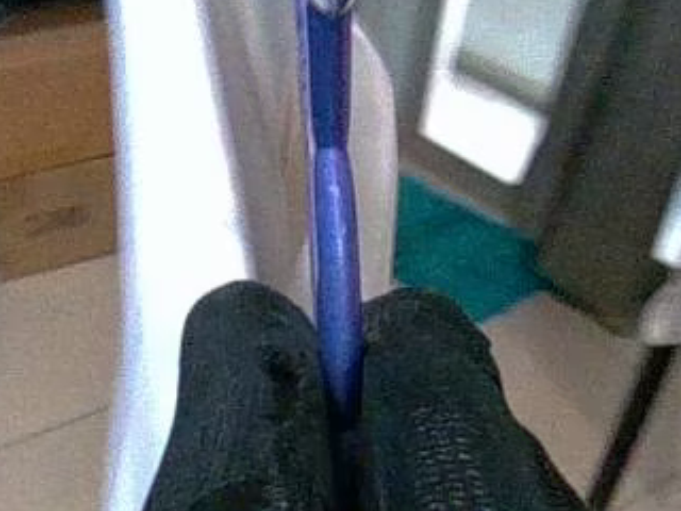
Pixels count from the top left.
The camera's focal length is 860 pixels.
Who's farther from the camera here, pixel (362,367) or pixel (488,488)?
Answer:
pixel (362,367)
From this vantage point, how far off is pixel (396,450)? Give it in cm. No need to be exact. Leave out the unit.
Answer:
7
I want to know how far pixel (220,371) is from the camera. Give it in cm. No need to be exact. Leave out the unit.
Answer:
8
Along the viewing direction, how far away is pixel (301,446)? Give it in cm. No need to be exact. Leave out the unit.
Answer:
7
Straight-line distance, pixel (396,450) to pixel (284,320)? Give it in cm. No need to be exact. Leave out the unit.
Answer:
2
Distance of pixel (267,443) from the lens? Give it in cm. No need to be exact. Leave out the unit.
Answer:
7
What's the camera's distance to pixel (284,320)? Give it in cm. No need to be exact. Leave out the unit.
Answer:
9
Calculate the distance from pixel (220,371) to pixel (267,443). Give it in cm. No need to be exact. Leave out the unit.
Answer:
1
